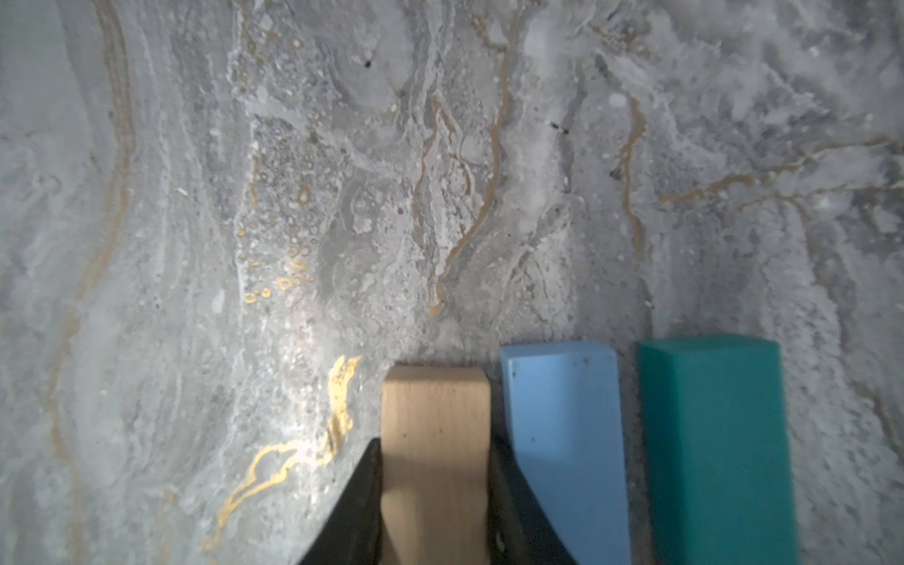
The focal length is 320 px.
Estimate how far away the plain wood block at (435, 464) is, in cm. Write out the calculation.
Real size ~ 2.7 cm
Edges: (382, 464), (489, 465)
Size in pixels = sqrt((489 - 382)**2 + (465 - 464)**2) = 107 px
Distance = focal length * real size / size in pixels = 320 * 2.7 / 107 = 8.1 cm
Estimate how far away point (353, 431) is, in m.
0.095
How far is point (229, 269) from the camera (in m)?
0.096
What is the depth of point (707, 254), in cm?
9.4
